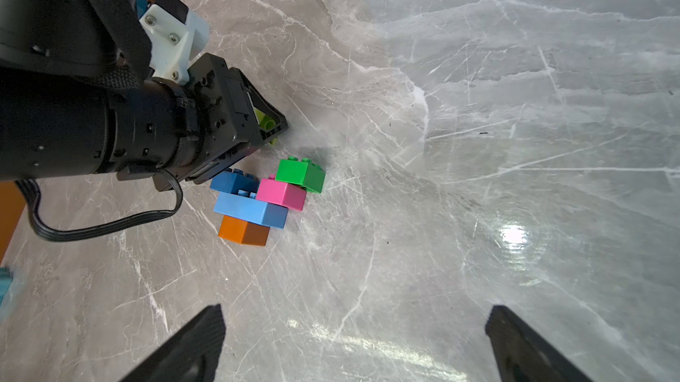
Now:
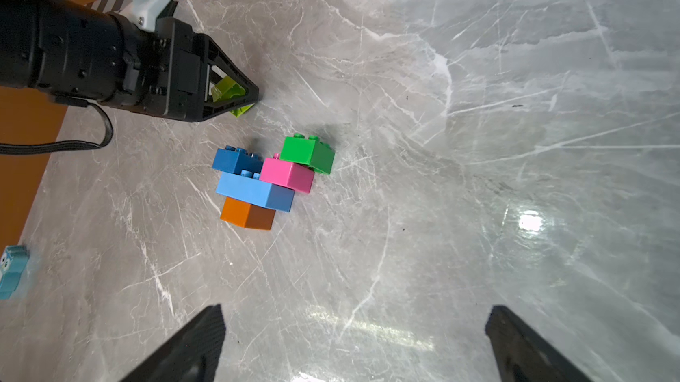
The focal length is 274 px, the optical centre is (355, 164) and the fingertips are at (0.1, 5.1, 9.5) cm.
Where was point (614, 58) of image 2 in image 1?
[560, 94]
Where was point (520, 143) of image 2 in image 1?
[486, 166]
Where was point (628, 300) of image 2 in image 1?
[575, 299]
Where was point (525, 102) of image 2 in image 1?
[490, 130]
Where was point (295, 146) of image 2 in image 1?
[289, 168]
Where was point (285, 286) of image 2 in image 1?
[279, 299]
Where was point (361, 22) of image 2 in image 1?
[348, 55]
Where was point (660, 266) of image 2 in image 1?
[599, 269]
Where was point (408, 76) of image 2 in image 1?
[390, 105]
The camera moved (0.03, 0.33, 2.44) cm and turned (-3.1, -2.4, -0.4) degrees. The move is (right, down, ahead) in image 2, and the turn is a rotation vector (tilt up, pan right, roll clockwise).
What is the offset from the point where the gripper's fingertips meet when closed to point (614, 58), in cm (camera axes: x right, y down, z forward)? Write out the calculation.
Same point in image 1: (560, 94)
Lens distortion: small
With the camera's turn undone = (560, 94) rotated by (3.1, 2.4, 0.4) degrees = (583, 77)
Parallax in x = 583 − 614 = -31 px
Pixels from centre = 583 − 355 = 228 px
Depth = (focal length × move right − pixels from centre × move ahead) ÷ parallax = (274 × 0.03 − 228 × 2.44) ÷ (-31) = (8.22 − 556.32) ÷ (-31) = -548.1 ÷ (-31) = 17.7 cm
Right of the camera ≈ 16.8 cm
Down from the camera ≈ -6.4 cm
From the fingertips = (right, down, depth) − fingertips = (16.8, -6.4, 17.7) − (0.1, 5.1, 9.5) = (16.7, -11.5, 8.2) cm
Between the fingers? no
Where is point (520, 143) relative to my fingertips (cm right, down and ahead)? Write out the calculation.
Same point in image 1: (486, 166)
Lens distortion: small
With the camera's turn undone = (486, 166) rotated by (3.1, 2.4, 0.4) degrees = (501, 152)
Parallax in x = 501 − 520 = -19 px
Pixels from centre = 501 − 355 = 146 px
Depth = (focal length × move right − pixels from centre × move ahead) ÷ parallax = (274 × 0.03 − 146 × 2.44) ÷ (-19) = (8.22 − 356.24) ÷ (-19) = -348.02 ÷ (-19) = 18.3 cm
Right of the camera = (x − centre x) × depth ÷ focal length = (520 − 355) × 18.3 ÷ 274 = 11.0 cm
Down from the camera = (y − centre y) × depth ÷ focal length = (143 − 164) × 18.3 ÷ 274 = -1.4 cm
From the fingertips = (right, down, depth) − fingertips = (11.0, -1.4, 18.3) − (0.1, 5.1, 9.5) = (10.9, -6.5, 8.8) cm
Between the fingers? no
